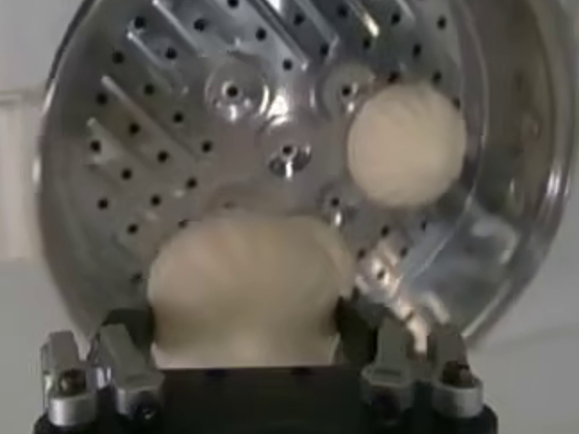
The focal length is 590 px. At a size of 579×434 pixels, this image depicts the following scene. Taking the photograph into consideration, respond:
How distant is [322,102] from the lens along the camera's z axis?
370 mm

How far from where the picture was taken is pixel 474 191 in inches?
16.26

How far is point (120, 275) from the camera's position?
1.200 feet

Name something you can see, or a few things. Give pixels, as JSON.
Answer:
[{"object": "baozi", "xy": [247, 279]}]

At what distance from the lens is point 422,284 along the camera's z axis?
16.49 inches

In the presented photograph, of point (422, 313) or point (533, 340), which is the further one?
point (533, 340)

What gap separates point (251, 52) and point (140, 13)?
0.068m

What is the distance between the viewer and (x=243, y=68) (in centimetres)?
34.6

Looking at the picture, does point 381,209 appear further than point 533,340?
No

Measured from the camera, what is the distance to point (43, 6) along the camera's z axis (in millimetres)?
426

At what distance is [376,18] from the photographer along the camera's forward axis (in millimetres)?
362

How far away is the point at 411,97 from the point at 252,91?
0.309 ft

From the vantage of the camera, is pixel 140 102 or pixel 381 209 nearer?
pixel 140 102

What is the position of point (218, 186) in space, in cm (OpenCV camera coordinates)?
(-4.5, -1.9, 36.7)

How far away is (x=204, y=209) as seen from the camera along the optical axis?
36.9 centimetres

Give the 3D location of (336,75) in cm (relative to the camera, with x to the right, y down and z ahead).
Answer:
(2.9, -8.8, 36.7)

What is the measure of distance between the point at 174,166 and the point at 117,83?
0.200 feet

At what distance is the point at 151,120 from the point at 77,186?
5.8 cm
